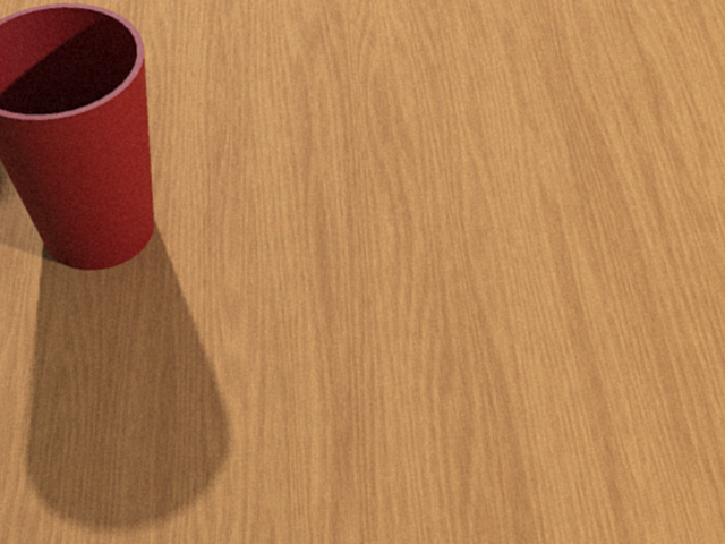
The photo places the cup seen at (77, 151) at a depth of 20.9 inches.
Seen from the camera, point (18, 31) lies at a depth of 22.1 inches.
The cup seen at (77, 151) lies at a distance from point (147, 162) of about 2.1 inches.
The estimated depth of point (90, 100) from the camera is 23.5 inches.
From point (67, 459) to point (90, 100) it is 7.1 inches.
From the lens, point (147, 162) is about 22.8 inches away.
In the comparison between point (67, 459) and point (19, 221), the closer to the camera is point (67, 459).
